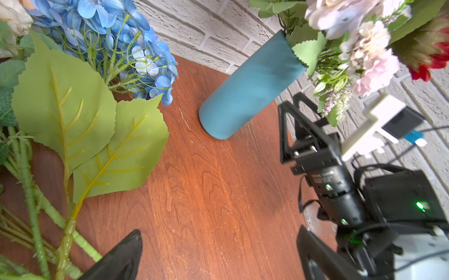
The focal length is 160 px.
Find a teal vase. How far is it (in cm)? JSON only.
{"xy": [250, 84], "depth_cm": 26.8}
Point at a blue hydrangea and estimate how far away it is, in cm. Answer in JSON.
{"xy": [109, 32], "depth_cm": 20.8}
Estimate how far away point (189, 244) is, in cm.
24.6
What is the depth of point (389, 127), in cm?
18.7
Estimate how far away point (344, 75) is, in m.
0.16
